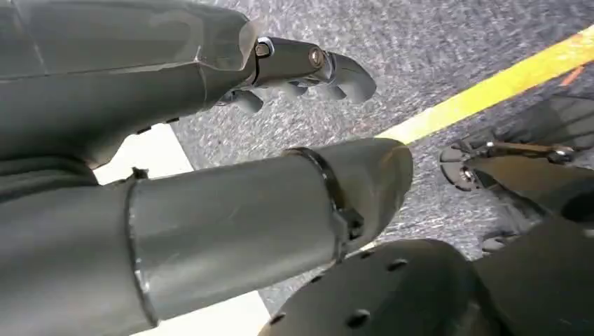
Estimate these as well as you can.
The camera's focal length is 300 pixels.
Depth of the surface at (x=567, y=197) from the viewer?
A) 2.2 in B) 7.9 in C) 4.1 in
B)
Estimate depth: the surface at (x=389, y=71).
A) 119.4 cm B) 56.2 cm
B)
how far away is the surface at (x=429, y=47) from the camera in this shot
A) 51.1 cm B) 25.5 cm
A)
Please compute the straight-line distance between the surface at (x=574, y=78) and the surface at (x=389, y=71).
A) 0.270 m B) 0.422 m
A)
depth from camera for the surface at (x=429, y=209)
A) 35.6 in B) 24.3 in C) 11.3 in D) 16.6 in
B)
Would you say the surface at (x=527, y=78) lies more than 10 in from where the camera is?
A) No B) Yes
B)
